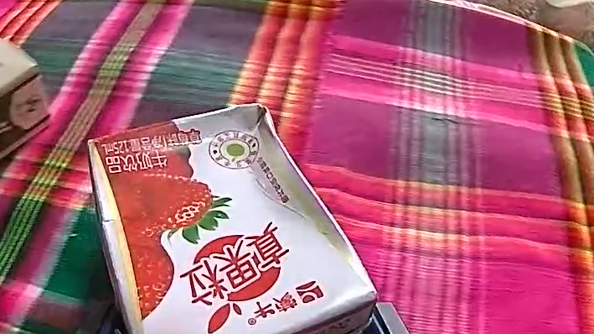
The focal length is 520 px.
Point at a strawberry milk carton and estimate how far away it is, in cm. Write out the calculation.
Position in the image: (237, 275)
Edges: (114, 284), (340, 230)
Span in the image = √((340 − 114)² + (284 − 230)²) = 232 px
Actual span ≈ 5.0 cm
Depth = focal length × actual span / span in the image = 520 × 5.0 / 232 = 11.2 cm
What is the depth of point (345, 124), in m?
0.19
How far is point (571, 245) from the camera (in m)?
0.15
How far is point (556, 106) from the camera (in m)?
0.19
